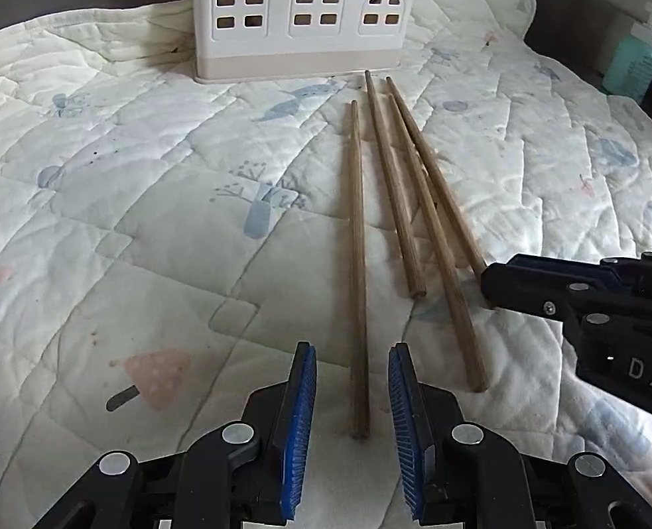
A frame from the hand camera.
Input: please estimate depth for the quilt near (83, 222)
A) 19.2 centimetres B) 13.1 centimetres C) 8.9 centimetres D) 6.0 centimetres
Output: A
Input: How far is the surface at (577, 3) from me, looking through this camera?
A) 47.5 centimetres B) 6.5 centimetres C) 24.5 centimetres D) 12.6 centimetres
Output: A
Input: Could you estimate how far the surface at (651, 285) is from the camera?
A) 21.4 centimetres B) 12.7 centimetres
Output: B
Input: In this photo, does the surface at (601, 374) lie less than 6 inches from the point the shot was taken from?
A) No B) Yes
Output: B
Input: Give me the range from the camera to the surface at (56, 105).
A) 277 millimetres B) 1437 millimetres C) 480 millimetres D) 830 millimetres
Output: A
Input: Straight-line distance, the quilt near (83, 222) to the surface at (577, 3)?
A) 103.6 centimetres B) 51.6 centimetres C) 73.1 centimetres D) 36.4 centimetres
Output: C
